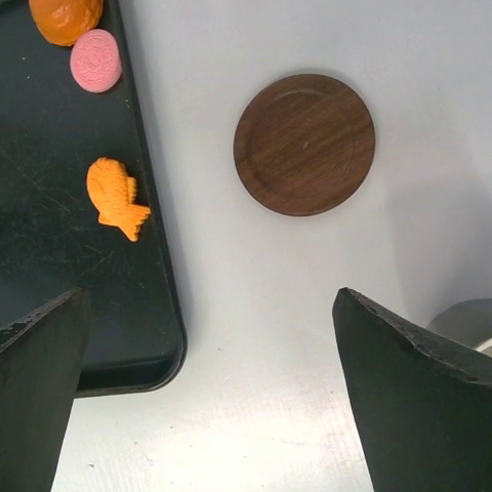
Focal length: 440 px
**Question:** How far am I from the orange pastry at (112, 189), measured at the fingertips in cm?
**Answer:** approximately 19.1 cm

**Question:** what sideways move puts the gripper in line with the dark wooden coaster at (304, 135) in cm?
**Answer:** 5.7 cm right

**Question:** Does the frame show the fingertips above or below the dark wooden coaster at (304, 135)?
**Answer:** below

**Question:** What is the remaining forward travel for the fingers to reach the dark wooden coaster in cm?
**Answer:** approximately 14.8 cm

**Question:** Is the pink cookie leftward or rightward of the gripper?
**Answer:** left

